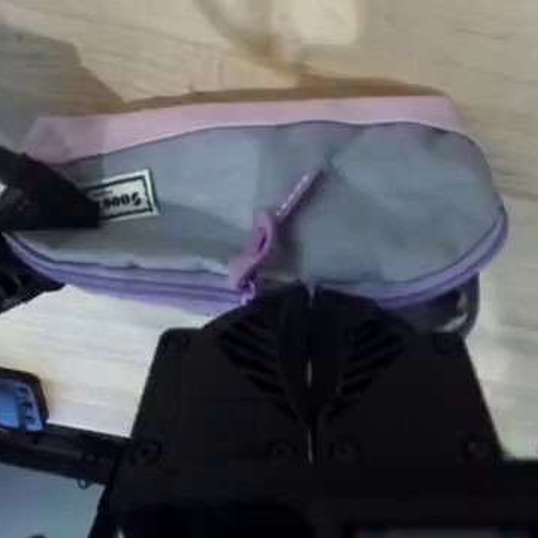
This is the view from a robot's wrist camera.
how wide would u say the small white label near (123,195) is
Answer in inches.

About 1.0in.

